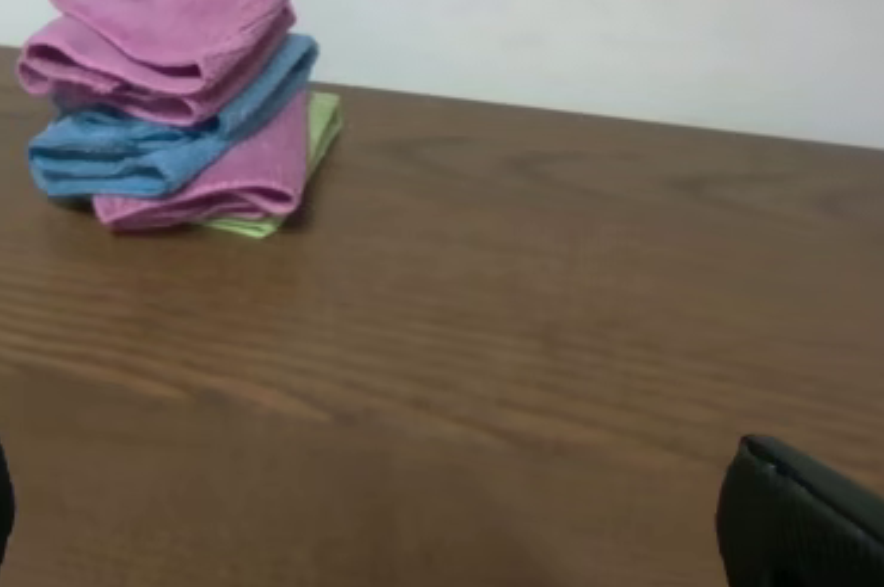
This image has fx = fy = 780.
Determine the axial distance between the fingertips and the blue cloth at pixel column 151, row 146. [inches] 11.7 inches
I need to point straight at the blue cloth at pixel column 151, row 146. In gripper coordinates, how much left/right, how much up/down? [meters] 0.106 meters left, then 0.078 meters down
